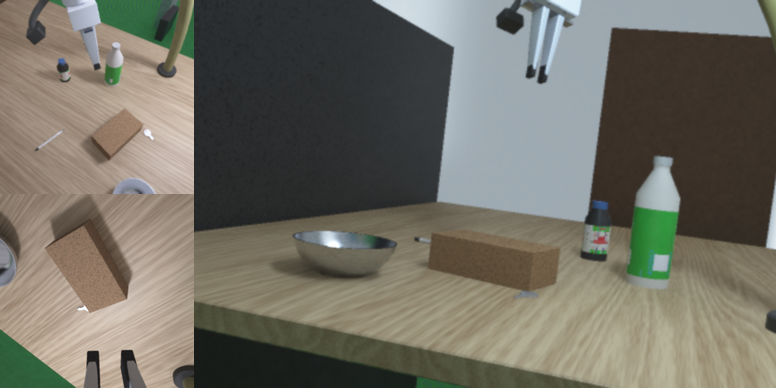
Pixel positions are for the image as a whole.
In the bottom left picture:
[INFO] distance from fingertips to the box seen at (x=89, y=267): 27 cm.
